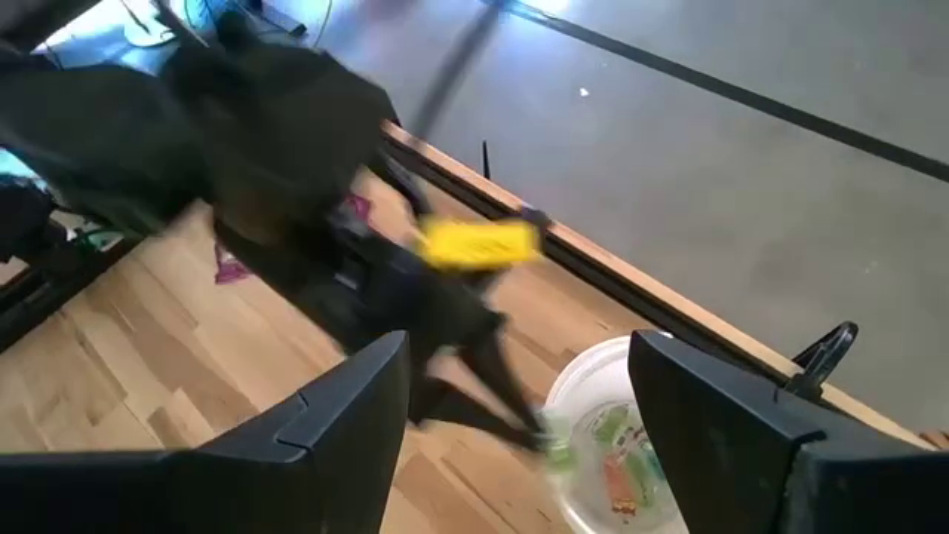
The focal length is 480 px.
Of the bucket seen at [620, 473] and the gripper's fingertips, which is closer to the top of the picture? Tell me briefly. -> The gripper's fingertips are closer to the top edge than the bucket seen at [620, 473].
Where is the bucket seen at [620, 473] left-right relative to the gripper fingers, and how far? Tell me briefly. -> About 10.5 centimeters to the right, I think.
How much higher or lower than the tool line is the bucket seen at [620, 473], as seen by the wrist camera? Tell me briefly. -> Looks like 25.2 centimeters down.
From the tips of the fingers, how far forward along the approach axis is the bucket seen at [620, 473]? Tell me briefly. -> Looks like 22.4 centimeters.
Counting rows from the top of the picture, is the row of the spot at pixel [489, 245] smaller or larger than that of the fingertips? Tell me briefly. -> The row number is smaller for the spot at pixel [489, 245].
